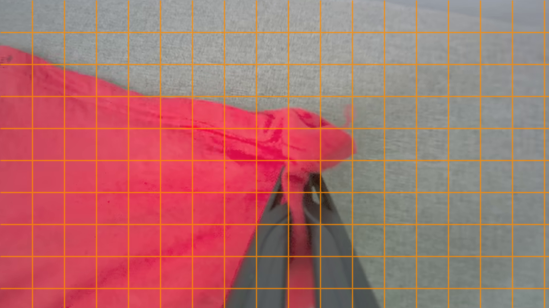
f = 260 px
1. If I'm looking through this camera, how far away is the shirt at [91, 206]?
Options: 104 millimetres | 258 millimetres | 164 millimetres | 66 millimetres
164 millimetres
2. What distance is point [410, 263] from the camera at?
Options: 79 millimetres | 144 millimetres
144 millimetres
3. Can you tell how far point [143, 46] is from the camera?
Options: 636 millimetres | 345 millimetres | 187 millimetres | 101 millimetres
187 millimetres
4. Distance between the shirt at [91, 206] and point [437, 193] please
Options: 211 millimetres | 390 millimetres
211 millimetres
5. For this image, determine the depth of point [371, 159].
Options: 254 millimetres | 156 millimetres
156 millimetres
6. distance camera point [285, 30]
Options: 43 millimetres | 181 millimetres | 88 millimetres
181 millimetres
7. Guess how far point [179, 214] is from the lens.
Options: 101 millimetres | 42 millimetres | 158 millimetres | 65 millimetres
158 millimetres
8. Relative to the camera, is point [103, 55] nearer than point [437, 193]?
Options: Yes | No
No
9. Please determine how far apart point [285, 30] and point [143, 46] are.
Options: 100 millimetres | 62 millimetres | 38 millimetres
100 millimetres
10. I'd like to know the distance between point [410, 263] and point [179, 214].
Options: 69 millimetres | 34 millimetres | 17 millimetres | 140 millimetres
140 millimetres
